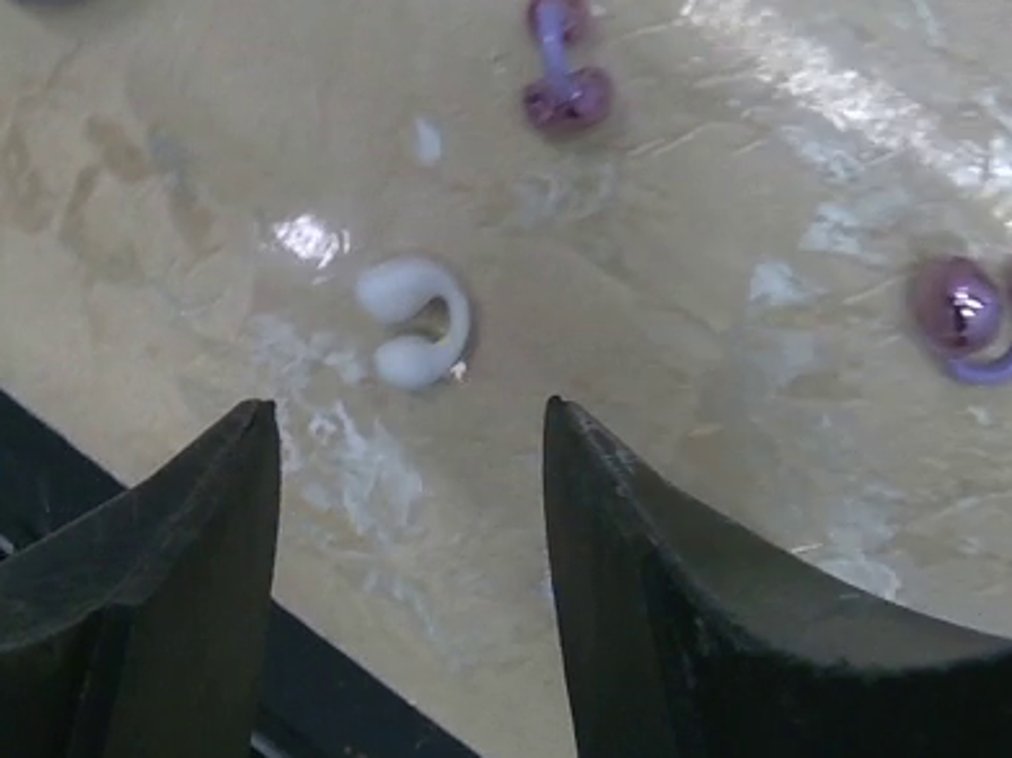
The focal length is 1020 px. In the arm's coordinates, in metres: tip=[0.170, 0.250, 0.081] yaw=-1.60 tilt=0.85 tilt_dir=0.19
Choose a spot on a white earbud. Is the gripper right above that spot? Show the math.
White earbud: at (402, 285)
Spot straight below the gripper: (496, 366)
Error right in the image ≈ -0.020 m
Error up in the image ≈ 0.016 m
Image right, in the arm's axes = (cos(yaw), sin(yaw)) = (cos(-1.60), sin(-1.60)) = (-0.029, -1.000)
Image up, in the arm's axes = (-sin(yaw), cos(yaw)) = (1.000, -0.029)
Move = error right × image right + error up × image up = -0.020 × (-0.029, -1.000) + 0.016 × (1.000, -0.029) = (0.017, 0.020) m
New position = tip + move = (0.170, 0.250) + (0.017, 0.020) = (0.187, 0.270) m
Distance to move = √(0.017² + 0.020²) = 0.026 m
Lined up (within 0.02 m)? 0.026 ≥ 0.02, so no
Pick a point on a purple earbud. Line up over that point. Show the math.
Purple earbud: at (568, 102)
Spot straight below the gripper: (496, 366)
Error right in the image ≈ 0.016 m
Error up in the image ≈ 0.053 m
Image right, in the arm's axes = (cos(yaw), sin(yaw)) = (cos(-1.60), sin(-1.60)) = (-0.029, -1.000)
Image up, in the arm's axes = (-sin(yaw), cos(yaw)) = (1.000, -0.029)
Move = error right × image right + error up × image up = 0.016 × (-0.029, -1.000) + 0.053 × (1.000, -0.029) = (0.053, -0.018) m
New position = tip + move = (0.170, 0.250) + (0.053, -0.018) = (0.223, 0.232) m
Distance to move = √(0.053² + (-0.018)²) = 0.056 m
Lined up to begin with (within 0.02 m)? 0.056 ≥ 0.02, so no
